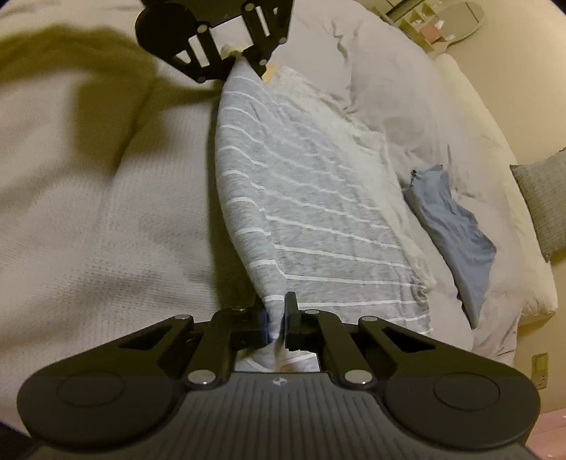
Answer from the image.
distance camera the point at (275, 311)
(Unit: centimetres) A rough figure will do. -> 11 centimetres
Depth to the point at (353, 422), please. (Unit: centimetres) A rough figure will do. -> 4 centimetres
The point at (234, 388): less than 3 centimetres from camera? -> no
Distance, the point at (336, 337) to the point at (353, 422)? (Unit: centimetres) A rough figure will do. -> 4 centimetres
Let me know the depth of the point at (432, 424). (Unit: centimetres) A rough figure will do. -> 4 centimetres
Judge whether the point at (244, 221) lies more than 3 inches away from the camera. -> yes
